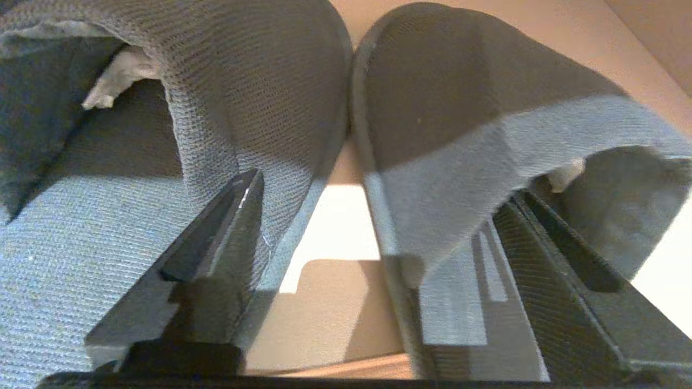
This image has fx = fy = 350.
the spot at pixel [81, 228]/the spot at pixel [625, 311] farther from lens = The spot at pixel [81, 228].
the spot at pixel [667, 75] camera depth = 30cm.
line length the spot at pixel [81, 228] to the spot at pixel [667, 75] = 43cm.
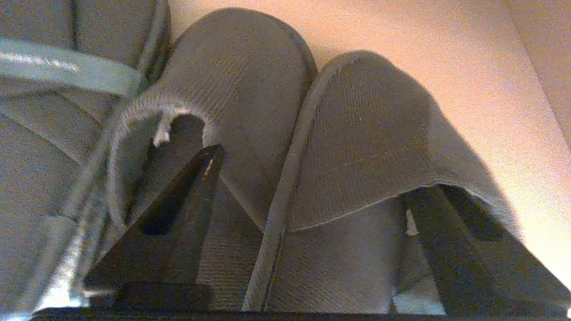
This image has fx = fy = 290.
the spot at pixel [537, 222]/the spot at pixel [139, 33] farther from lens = The spot at pixel [537, 222].
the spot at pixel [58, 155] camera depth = 15cm.
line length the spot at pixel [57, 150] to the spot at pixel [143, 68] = 7cm.
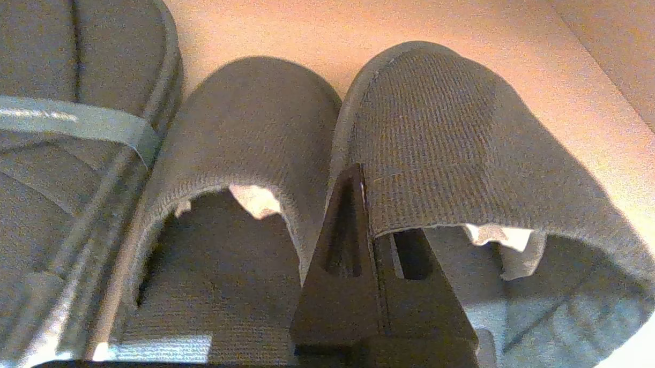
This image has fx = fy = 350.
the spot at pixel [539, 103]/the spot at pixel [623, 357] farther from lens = The spot at pixel [539, 103].
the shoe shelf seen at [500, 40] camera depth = 36cm.
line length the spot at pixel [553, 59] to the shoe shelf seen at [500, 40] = 6cm.
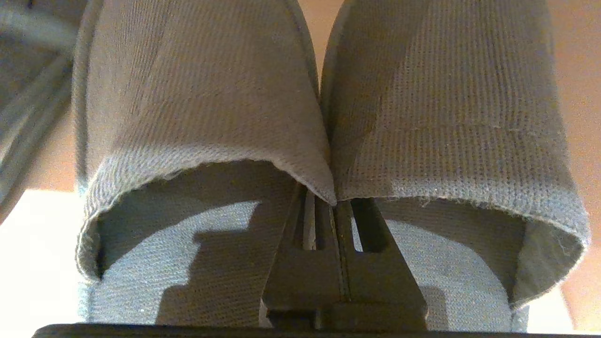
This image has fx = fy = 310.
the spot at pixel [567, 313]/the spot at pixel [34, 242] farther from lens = The spot at pixel [567, 313].
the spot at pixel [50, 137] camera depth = 21cm.
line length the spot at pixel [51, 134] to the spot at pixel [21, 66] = 5cm.
